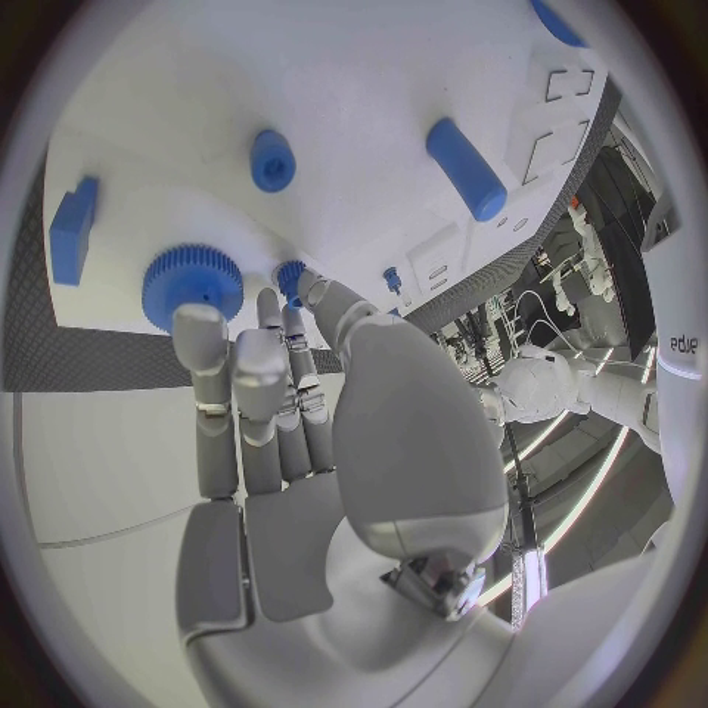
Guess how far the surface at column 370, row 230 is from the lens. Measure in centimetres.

In this image, the depth of the surface at column 370, row 230 is roughly 11.5 cm.

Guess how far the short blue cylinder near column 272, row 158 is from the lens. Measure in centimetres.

In this image, the depth of the short blue cylinder near column 272, row 158 is roughly 4.2 cm.

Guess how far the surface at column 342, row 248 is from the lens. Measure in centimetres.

In this image, the depth of the surface at column 342, row 248 is roughly 12.0 cm.

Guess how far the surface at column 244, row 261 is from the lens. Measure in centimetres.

In this image, the depth of the surface at column 244, row 261 is roughly 10.3 cm.

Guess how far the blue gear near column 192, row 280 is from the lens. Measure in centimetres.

In this image, the depth of the blue gear near column 192, row 280 is roughly 8.1 cm.

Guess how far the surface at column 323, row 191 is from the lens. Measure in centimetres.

In this image, the depth of the surface at column 323, row 191 is roughly 7.9 cm.

